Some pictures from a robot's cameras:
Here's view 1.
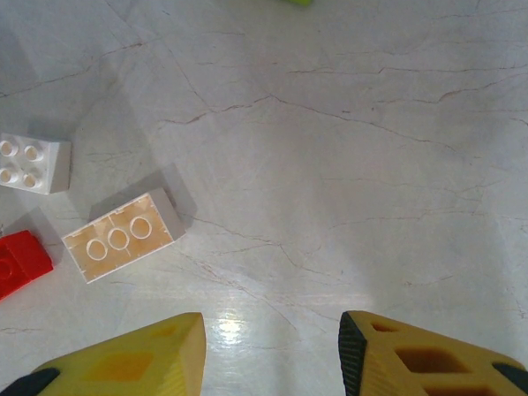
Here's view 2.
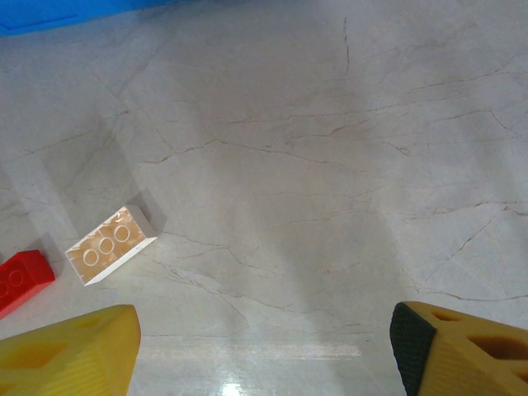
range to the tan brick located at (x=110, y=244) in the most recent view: 248 mm.
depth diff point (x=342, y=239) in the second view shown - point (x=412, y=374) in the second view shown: 160 mm.
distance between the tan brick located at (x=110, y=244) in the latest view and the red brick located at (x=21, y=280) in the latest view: 85 mm.
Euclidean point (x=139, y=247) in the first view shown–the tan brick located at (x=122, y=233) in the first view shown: 13 mm.
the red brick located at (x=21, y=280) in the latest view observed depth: 259 mm.
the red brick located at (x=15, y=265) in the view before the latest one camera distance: 215 mm.
